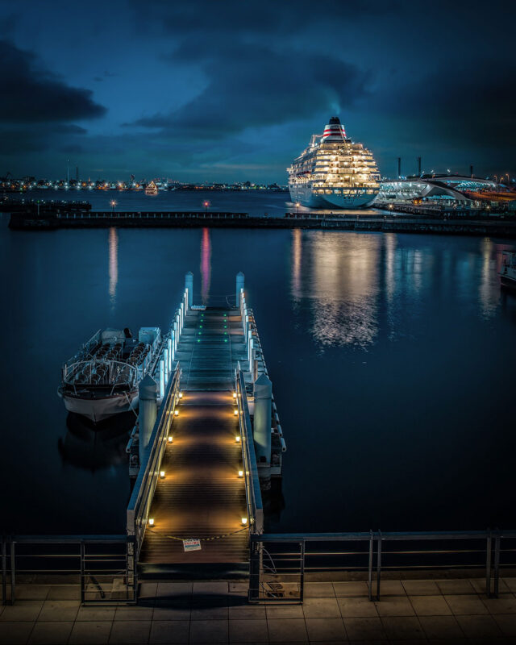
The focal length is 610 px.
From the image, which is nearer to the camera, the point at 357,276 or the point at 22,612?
the point at 22,612

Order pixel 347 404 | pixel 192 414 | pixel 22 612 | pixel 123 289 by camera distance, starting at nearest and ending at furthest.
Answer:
pixel 22 612 → pixel 192 414 → pixel 347 404 → pixel 123 289

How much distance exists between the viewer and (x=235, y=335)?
1919 cm

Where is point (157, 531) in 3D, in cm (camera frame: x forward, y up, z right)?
(809, -277, -133)

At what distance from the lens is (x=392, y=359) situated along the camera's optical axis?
2262 centimetres

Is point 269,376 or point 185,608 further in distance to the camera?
point 269,376

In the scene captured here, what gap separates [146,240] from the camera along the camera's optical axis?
65.5 meters

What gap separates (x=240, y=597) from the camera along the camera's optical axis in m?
5.77

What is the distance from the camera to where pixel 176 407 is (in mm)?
12773

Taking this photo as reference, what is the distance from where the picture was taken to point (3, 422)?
52.4 ft

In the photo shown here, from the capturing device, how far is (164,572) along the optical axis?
281 inches

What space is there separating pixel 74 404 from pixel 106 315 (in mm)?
15545

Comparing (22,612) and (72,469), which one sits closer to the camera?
(22,612)

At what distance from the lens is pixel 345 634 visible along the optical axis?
5.13 meters

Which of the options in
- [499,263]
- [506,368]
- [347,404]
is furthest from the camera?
[499,263]

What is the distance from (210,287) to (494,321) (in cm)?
1848

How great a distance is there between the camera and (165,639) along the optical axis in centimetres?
504

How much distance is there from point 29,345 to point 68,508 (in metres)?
13.2

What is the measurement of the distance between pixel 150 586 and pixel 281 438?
23.9ft

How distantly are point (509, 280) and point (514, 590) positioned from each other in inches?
1405

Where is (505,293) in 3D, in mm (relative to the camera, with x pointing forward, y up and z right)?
(37281, 1795, 15072)

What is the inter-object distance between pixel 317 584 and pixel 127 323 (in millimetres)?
23716

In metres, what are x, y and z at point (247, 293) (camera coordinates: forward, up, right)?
(37.50, 1.76, -0.62)
